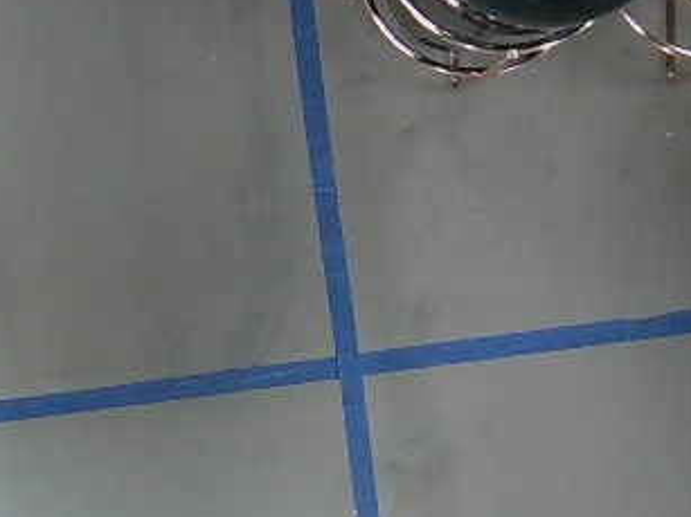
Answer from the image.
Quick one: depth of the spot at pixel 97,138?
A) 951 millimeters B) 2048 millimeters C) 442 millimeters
C) 442 millimeters
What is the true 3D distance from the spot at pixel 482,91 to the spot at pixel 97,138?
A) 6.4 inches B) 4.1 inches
A) 6.4 inches
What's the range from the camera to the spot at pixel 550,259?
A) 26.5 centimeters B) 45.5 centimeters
B) 45.5 centimeters
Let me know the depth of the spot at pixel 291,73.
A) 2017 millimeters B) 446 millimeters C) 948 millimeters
B) 446 millimeters
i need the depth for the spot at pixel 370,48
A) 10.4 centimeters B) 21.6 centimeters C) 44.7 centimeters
C) 44.7 centimeters
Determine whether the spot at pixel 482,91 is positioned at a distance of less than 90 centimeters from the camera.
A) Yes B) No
A) Yes
